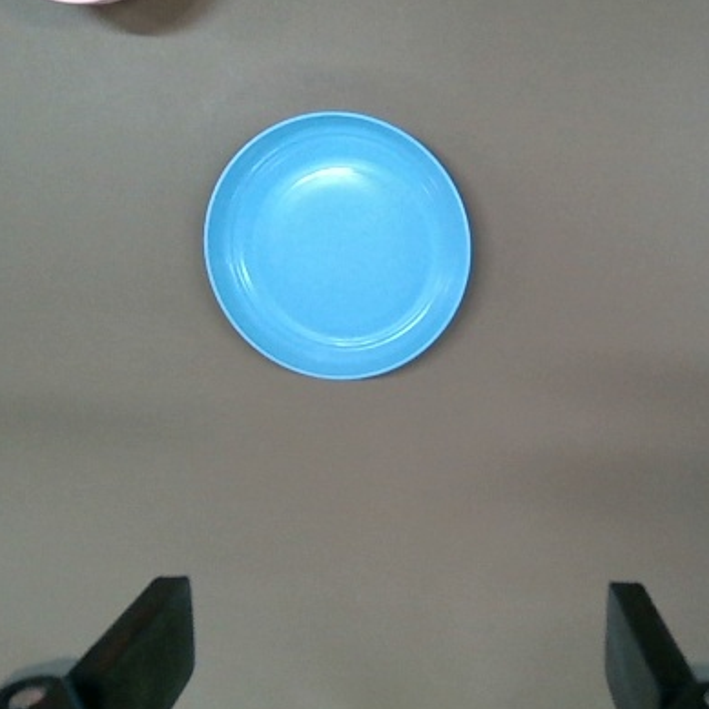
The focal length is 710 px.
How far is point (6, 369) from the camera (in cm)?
56.9
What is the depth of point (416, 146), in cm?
51.3
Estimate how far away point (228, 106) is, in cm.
52.5
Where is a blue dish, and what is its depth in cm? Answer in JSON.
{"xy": [336, 245], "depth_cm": 54.3}
